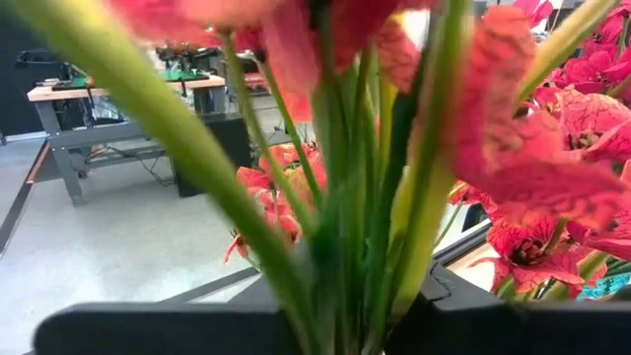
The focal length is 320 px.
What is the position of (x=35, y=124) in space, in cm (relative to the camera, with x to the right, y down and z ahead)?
(-291.7, -57.7, 326.5)

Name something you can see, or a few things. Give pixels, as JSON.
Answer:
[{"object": "orange-red flowers", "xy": [394, 276]}]

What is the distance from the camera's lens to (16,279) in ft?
5.504

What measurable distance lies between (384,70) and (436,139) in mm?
19

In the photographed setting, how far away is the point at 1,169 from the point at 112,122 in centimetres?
140.4

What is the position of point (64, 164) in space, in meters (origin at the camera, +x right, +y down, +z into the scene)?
(-1.827, -0.118, 2.275)

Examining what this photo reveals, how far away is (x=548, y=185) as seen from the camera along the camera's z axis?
0.072m

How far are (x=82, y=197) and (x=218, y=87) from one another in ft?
4.369

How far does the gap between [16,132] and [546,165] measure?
4.465 m

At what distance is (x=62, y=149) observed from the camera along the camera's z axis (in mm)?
2232

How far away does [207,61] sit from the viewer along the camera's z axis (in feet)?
8.970

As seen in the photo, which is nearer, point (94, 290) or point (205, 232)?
point (94, 290)

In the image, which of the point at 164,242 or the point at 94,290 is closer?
the point at 94,290

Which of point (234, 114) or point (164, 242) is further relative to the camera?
point (234, 114)

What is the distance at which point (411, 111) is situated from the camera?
0.069m

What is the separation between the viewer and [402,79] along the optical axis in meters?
0.069

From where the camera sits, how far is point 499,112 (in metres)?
0.067

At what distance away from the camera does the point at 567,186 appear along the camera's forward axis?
0.239 ft
